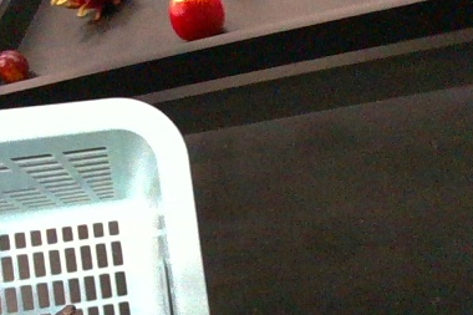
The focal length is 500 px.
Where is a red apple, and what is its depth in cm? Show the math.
Position in the image: (196, 6)
Endpoints: (169, 17), (221, 4)
Apparent span = sqrt((221 - 169)^2 + (17 - 4)^2) = 54 px
True span ≈ 8.9 cm
Distance = focal length * true span / apparent span = 500 * 8.9 / 54 = 82.4 cm
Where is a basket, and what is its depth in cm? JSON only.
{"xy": [40, 209], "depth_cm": 43.0}
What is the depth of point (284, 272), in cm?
53.8
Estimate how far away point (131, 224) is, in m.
0.445
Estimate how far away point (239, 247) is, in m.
0.571
